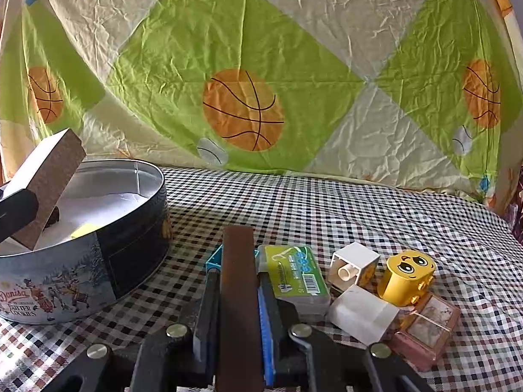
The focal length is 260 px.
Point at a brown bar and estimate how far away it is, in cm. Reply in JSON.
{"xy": [240, 358], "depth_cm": 7.9}
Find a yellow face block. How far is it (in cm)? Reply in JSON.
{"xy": [408, 277], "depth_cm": 18.0}
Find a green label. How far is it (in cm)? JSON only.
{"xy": [295, 273], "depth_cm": 20.0}
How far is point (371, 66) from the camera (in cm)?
38.5
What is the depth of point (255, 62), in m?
0.419
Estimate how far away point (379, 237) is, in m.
0.296
